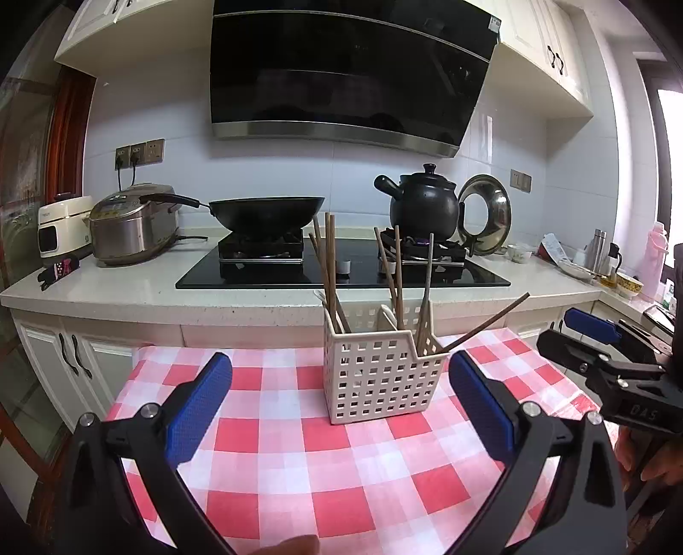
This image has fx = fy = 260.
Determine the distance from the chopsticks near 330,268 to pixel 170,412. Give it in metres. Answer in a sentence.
A string stretched from the chopsticks near 330,268 to pixel 170,412 would measure 0.241 metres.
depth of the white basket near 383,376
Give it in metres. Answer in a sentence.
The camera's distance to the white basket near 383,376 comes out to 0.288 metres.
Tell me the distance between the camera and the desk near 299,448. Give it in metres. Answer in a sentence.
The image puts the desk near 299,448 at a depth of 0.269 metres.
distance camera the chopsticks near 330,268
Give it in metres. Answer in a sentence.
From where the picture was taken, the chopsticks near 330,268 are about 0.296 metres away.
